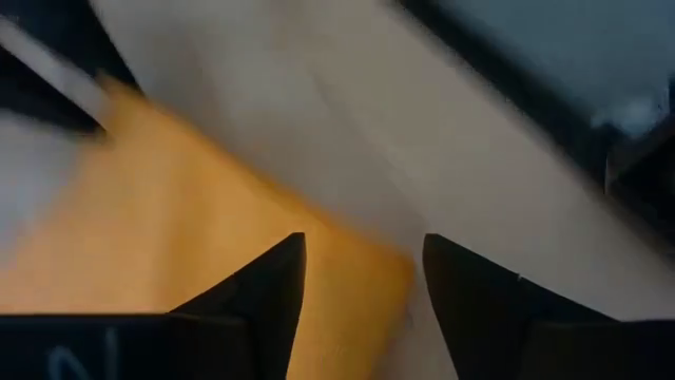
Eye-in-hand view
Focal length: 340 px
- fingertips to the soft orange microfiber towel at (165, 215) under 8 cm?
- no
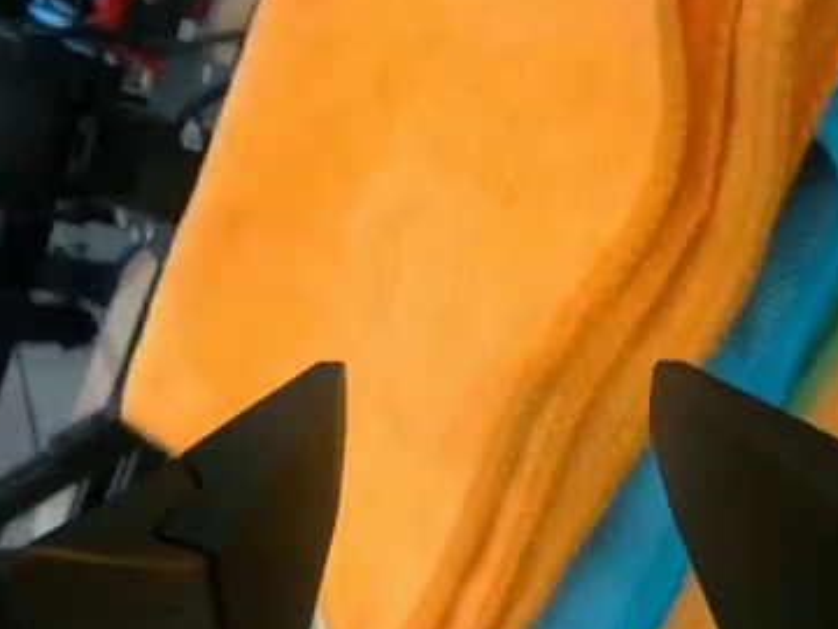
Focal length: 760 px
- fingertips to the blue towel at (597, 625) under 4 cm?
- no
